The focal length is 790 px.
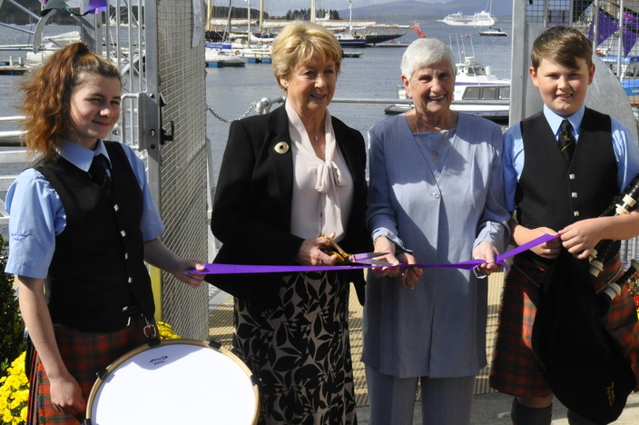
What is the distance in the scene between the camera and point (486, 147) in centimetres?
275

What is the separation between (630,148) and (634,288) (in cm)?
188

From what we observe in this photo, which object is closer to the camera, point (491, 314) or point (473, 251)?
point (473, 251)

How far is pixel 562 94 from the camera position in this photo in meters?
2.67

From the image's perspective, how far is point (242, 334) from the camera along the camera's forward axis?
272 cm

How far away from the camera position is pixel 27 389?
9.79 feet

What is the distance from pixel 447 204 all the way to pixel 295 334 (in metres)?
0.68

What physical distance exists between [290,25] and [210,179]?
10.1 feet

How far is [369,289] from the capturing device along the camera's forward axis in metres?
2.88

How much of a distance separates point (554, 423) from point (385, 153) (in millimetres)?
1837

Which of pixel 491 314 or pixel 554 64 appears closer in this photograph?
pixel 554 64

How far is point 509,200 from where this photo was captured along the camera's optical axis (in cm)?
284

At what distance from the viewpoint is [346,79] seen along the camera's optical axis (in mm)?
44089

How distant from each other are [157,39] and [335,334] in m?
1.39

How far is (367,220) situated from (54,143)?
1.07 m

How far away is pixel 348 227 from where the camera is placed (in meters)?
2.73

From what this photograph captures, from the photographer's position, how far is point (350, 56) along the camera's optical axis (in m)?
62.2

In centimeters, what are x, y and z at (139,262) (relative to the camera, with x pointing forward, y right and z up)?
(237, -53, -15)

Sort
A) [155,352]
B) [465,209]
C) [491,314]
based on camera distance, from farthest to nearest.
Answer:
[491,314], [465,209], [155,352]

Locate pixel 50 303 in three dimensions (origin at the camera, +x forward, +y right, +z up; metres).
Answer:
(2.29, -0.76, -0.26)

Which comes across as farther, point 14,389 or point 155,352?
point 14,389

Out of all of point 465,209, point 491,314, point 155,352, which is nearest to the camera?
point 155,352

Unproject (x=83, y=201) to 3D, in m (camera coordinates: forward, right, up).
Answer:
(2.23, -0.66, 0.03)
